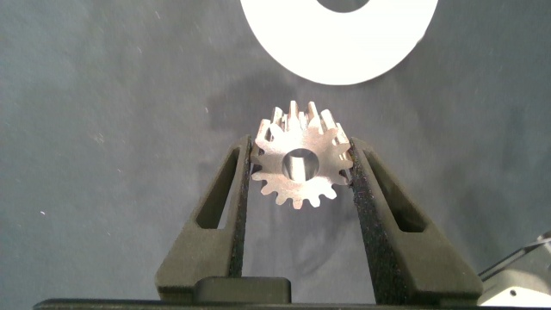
Question: Which of these two is further from the camera: the white disc at (335, 43), the silvery planetary gear at (300, 165)?
Answer: white disc

Question: The spot at (115, 145) is how far from the camera? Use centimetres.
Answer: 19.3

Question: Estimate the real-world distance between the silvery planetary gear at (300, 165) and the white disc at (335, 43). Use centimetres.
Answer: 10.9

Question: Give the 3D distance separating the spot at (130, 231) and the spot at (115, 145). Use centimetres.
Answer: 6.6

Question: What depth does the camera see the spot at (191, 201) at? Use centimetres.
Answer: 20.8

Question: Please verify whether the lens is less than 10 centimeters from the spot at (192, 27). Return a boolean.
Answer: false

Question: what is distance of the spot at (128, 184) to the camera
Use centimetres.
Answer: 20.0

